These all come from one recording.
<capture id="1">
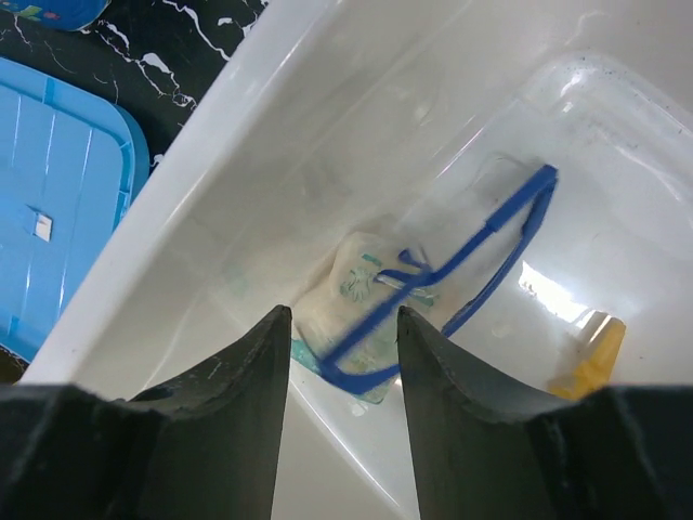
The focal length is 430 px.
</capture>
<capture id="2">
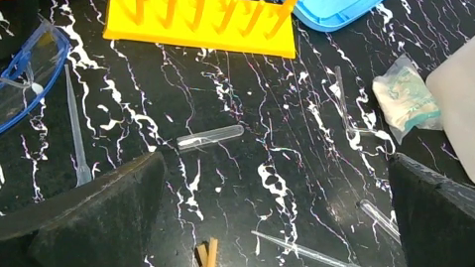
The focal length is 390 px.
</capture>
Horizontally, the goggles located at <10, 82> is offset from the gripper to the left.
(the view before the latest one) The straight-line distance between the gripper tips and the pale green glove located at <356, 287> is 8.0 cm.
